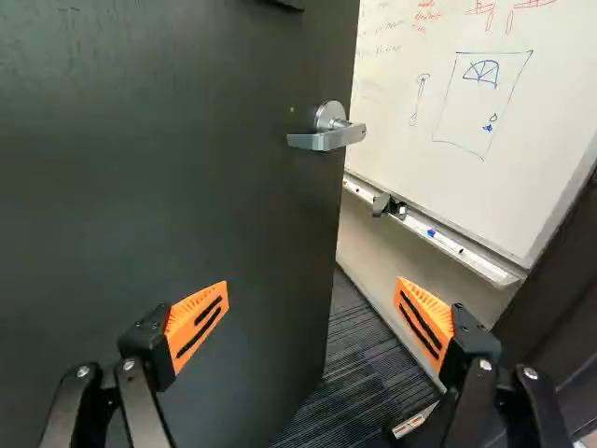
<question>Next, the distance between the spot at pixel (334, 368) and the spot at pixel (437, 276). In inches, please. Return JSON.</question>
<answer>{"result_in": 24.1}</answer>
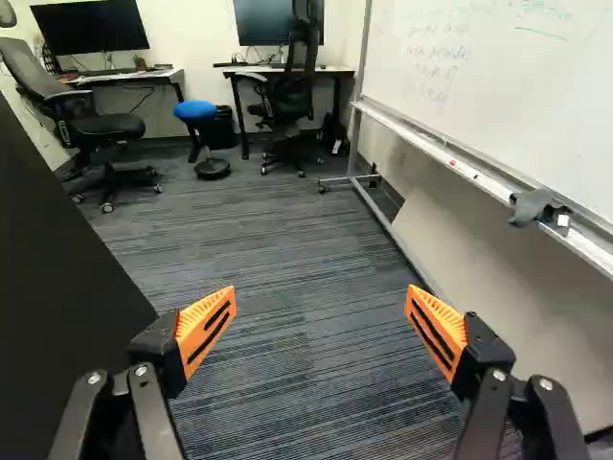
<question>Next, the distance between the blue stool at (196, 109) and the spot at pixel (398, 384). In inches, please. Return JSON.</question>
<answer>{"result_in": 84.7}</answer>
